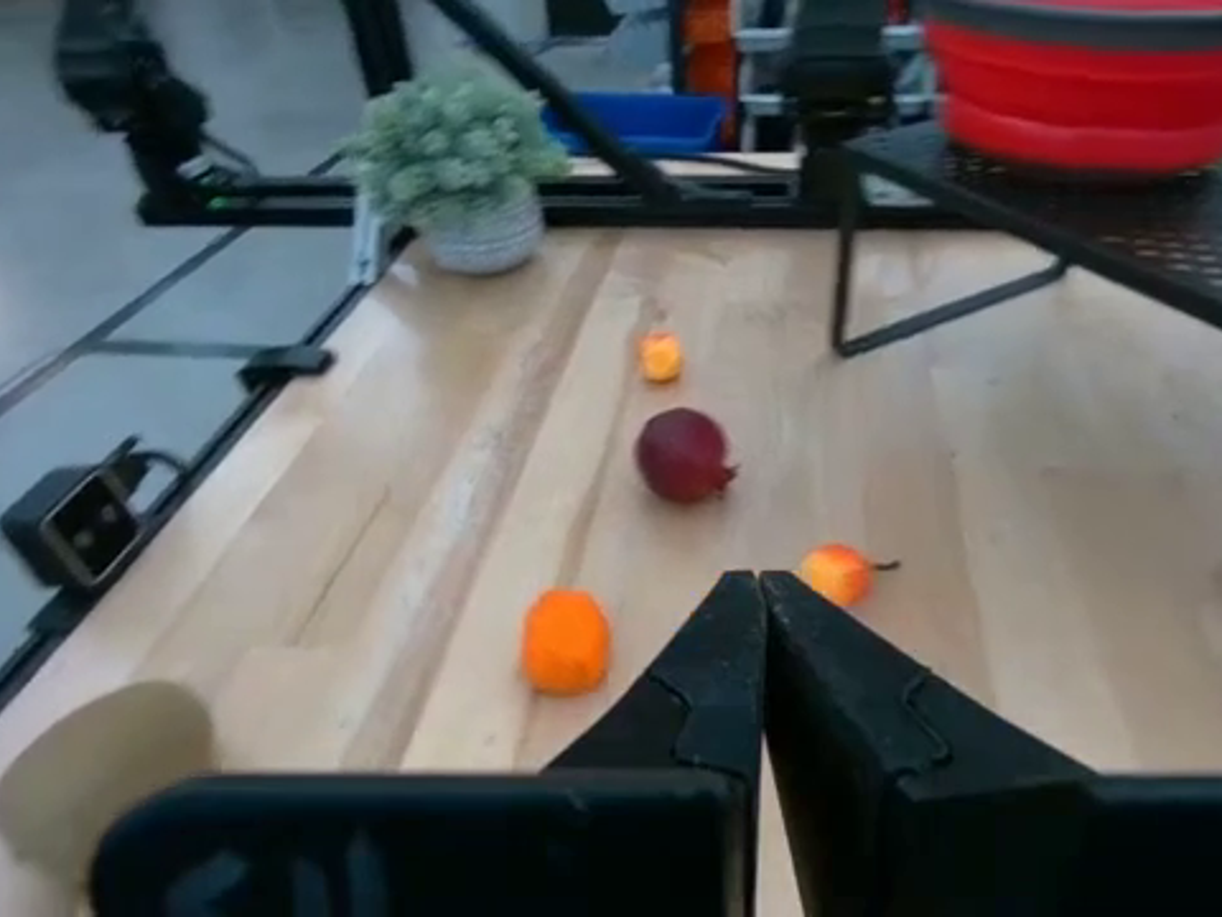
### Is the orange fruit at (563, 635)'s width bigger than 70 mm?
no

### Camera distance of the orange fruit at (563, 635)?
338 mm

